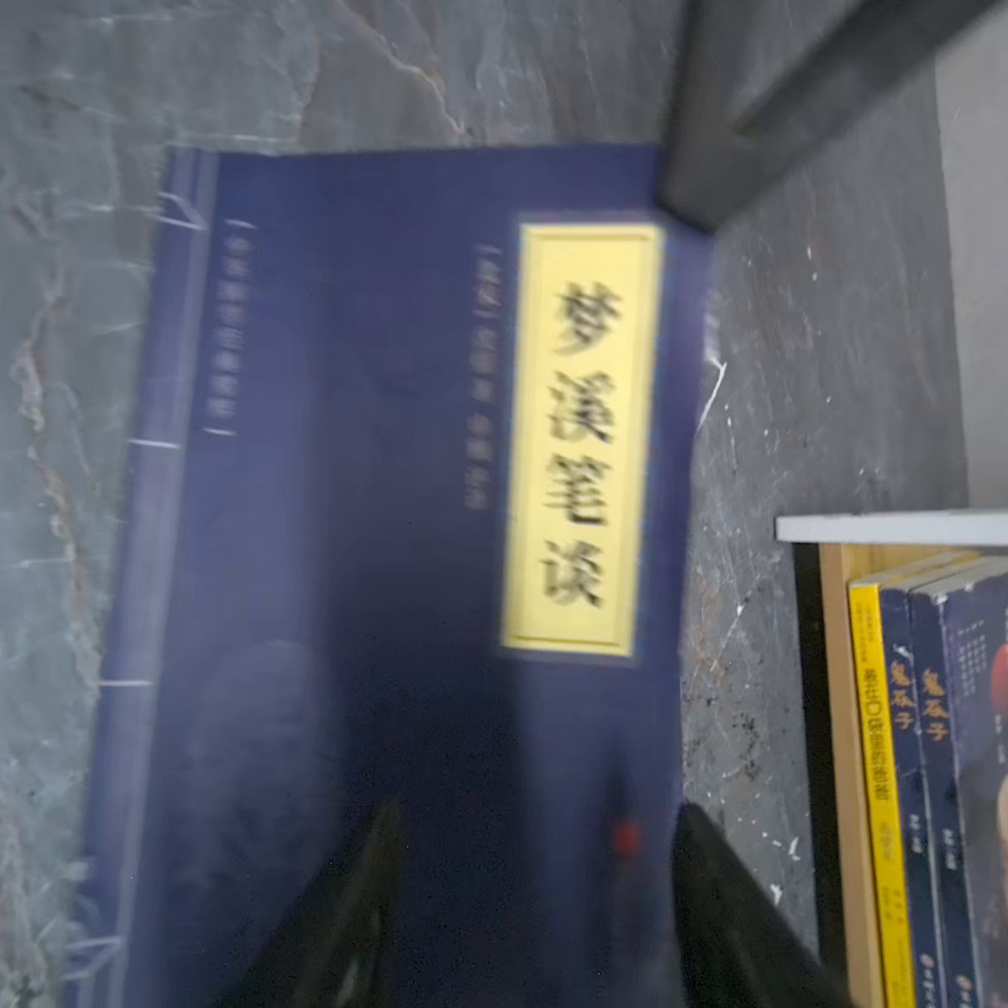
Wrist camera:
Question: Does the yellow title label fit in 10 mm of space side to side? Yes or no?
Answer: no

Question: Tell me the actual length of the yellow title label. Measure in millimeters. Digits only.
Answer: 77

